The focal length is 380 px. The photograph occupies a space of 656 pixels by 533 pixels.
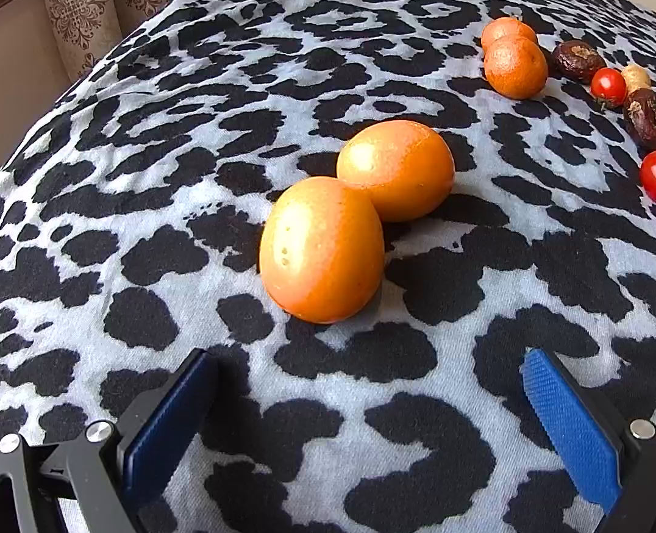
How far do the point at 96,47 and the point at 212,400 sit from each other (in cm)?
62.3

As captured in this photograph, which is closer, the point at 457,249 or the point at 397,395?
the point at 397,395

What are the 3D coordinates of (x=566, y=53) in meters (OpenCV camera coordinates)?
(0.161, -0.146, 0.189)

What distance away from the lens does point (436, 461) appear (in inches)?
3.61

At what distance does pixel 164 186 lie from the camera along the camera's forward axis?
156 millimetres

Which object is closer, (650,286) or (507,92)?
(650,286)

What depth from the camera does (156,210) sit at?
0.486ft

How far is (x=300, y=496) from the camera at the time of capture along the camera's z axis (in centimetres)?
8.8

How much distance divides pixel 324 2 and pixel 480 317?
0.914 feet

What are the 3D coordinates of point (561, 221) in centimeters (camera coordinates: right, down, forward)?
(9.4, -1.7, 13.0)

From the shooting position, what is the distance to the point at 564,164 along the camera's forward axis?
5.95 inches

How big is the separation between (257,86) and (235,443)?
0.19 metres

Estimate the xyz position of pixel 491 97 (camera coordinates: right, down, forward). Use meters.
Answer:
(0.092, -0.097, 0.185)

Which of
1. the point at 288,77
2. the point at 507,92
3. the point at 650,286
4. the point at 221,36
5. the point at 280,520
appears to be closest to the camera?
the point at 280,520

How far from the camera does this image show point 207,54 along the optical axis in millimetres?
228

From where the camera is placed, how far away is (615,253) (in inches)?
4.66

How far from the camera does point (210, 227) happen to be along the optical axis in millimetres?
140

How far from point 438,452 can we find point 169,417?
0.07m

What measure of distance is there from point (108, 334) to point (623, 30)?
515 millimetres

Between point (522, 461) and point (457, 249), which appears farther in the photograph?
point (457, 249)

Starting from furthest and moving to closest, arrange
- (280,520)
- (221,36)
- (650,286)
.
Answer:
1. (221,36)
2. (650,286)
3. (280,520)

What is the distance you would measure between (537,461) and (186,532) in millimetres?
102

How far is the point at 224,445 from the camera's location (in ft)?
0.32
